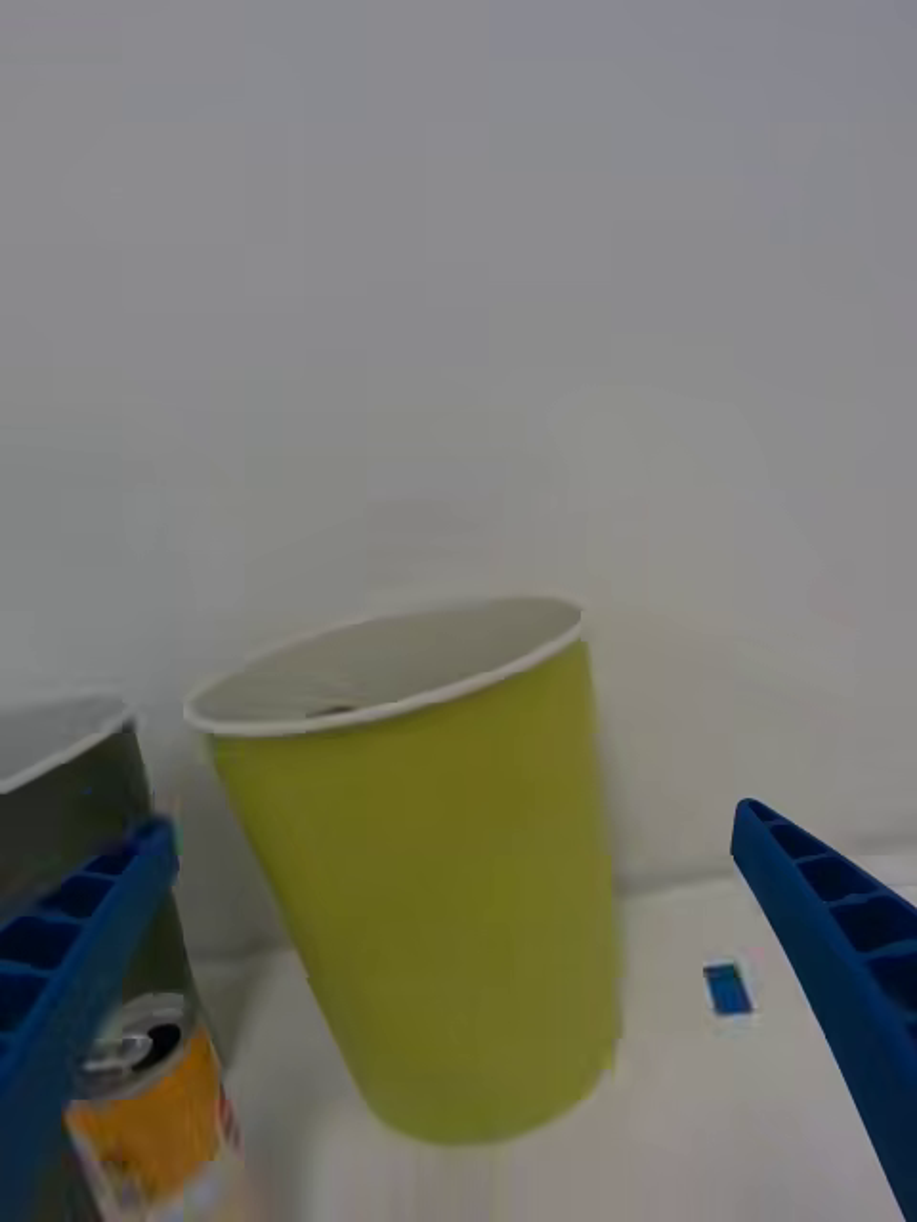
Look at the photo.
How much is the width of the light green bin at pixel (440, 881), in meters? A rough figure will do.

0.16 meters.

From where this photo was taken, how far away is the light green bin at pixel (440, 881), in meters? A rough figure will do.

0.31 meters.

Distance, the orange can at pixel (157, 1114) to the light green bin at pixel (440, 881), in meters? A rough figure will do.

0.13 meters.

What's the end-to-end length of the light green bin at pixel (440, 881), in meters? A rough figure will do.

0.28 meters.

